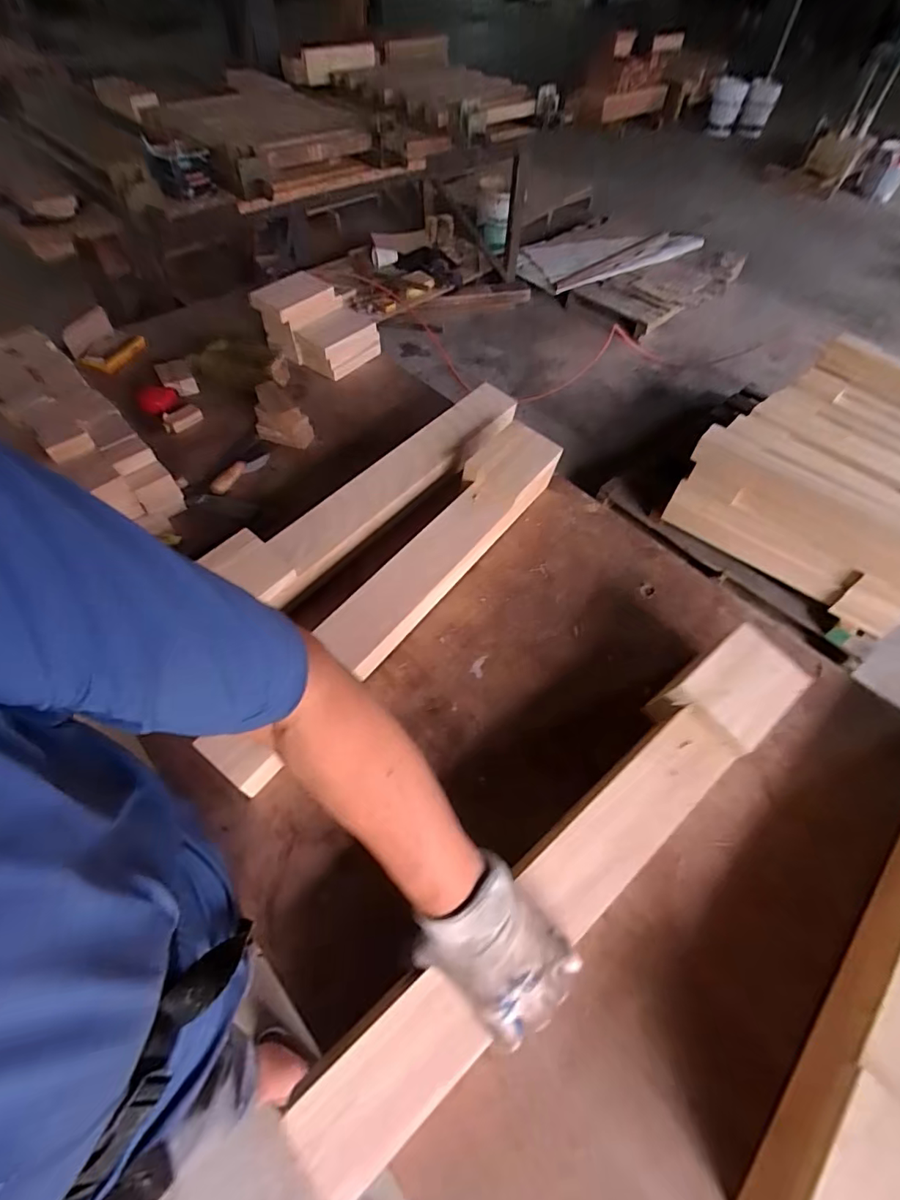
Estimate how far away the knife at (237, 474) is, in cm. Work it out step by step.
Edge pixels: (211, 493), (269, 453)
Actual span parallel to the image plane ≈ 13.5 cm
Apparent span = √((269 - 211)² + (493 - 453)²) = 70 px
Focal length ≈ 500 px
Distance from the camera = focal length · actual span / apparent span = 500 · 13.5 / 70 = 96.4 cm
